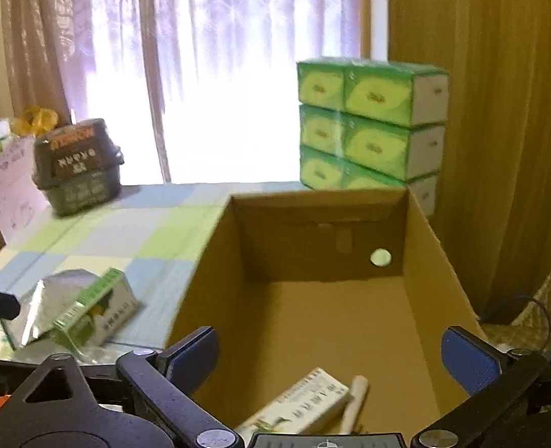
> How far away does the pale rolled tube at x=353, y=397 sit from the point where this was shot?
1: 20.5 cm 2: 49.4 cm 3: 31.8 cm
3
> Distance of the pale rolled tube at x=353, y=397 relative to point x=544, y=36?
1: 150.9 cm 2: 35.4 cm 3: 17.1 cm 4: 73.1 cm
4
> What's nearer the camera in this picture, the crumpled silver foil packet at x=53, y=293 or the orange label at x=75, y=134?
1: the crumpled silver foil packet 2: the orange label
1
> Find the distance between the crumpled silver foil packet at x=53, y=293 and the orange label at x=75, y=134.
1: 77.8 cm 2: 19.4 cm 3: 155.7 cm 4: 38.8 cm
4
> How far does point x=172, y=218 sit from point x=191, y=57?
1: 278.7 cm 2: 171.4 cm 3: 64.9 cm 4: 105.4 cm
4
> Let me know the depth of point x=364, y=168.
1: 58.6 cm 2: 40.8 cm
1
